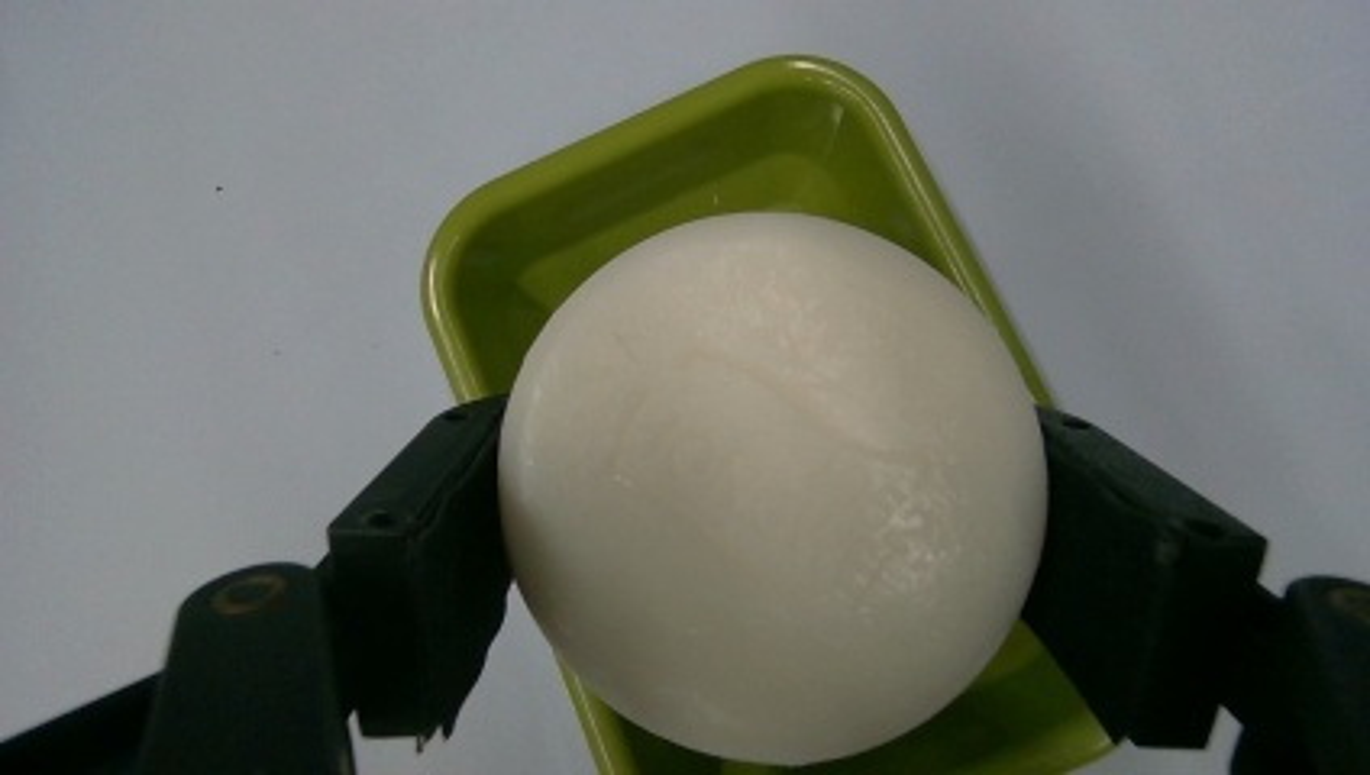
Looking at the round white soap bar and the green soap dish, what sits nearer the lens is the round white soap bar.
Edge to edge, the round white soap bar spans 0.060 metres.
